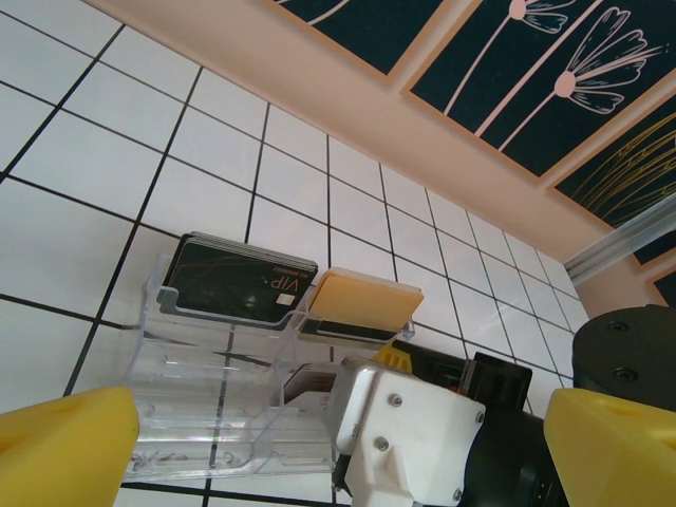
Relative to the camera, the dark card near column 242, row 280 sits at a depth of 10.0 inches.
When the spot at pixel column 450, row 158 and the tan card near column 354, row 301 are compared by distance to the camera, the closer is the tan card near column 354, row 301.
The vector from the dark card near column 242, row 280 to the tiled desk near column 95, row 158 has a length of 8.8 inches.
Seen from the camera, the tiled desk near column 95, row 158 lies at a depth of 14.7 inches.
